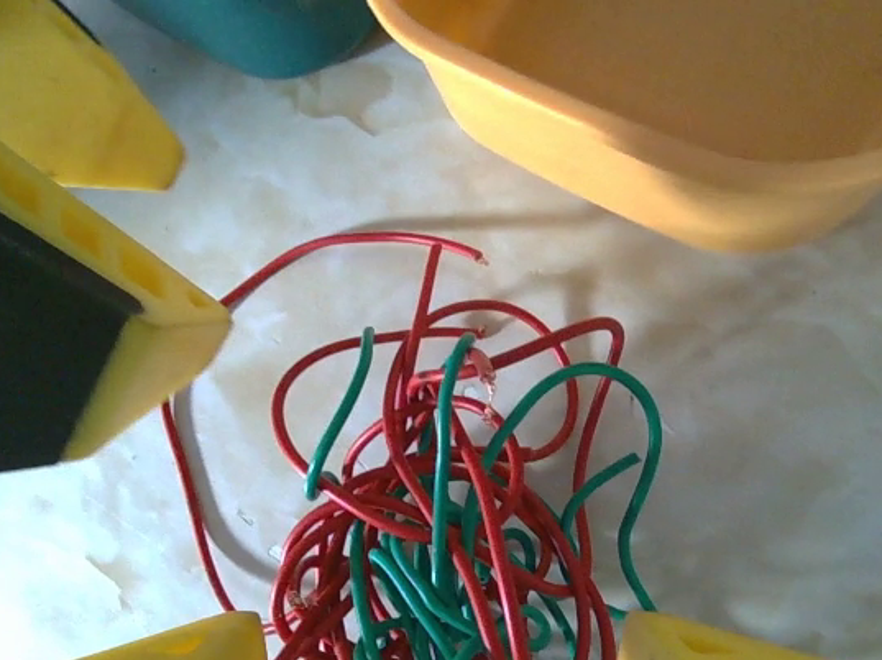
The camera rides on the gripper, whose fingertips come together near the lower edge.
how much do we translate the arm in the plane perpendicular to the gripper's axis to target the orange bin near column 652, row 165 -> 0.046 m to the right / 0.058 m up
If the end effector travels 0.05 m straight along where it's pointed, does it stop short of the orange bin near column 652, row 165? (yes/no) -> Yes
